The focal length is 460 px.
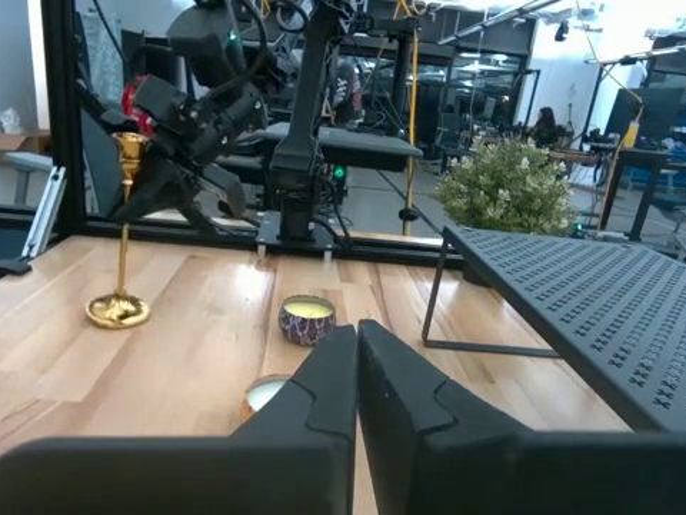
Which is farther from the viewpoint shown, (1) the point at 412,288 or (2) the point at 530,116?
(2) the point at 530,116

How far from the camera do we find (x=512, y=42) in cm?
499.4

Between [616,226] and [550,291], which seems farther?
[616,226]

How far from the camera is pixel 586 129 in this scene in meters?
4.893

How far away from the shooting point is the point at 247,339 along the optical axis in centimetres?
48.2

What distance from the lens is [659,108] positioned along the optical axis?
14.816 ft

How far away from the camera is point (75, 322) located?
1.532ft

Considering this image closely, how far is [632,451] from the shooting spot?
0.119 feet

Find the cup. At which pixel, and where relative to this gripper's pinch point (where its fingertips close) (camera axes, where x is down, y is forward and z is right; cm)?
(129, 143), offset (-13.4, 34.6, -22.0)

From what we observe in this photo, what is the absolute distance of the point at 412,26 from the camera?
1.495 m

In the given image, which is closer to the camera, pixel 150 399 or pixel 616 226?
pixel 150 399

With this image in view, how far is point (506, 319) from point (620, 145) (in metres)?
4.397

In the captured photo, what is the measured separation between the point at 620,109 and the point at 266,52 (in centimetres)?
496.3

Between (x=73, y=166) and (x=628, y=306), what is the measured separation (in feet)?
2.373

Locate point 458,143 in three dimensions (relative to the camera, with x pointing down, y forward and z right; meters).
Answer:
(-1.270, 5.278, 1.273)

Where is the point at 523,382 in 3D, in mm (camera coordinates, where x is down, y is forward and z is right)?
(126, 479, 182)

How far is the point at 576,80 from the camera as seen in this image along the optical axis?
490.7 cm

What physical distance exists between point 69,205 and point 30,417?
45.9cm
